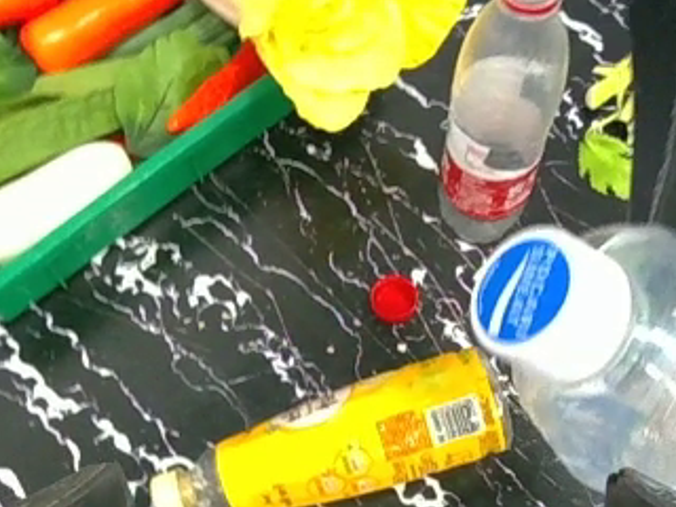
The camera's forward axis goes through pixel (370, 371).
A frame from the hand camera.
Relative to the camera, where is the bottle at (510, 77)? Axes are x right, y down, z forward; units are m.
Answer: [0.075, -0.158, 0.443]
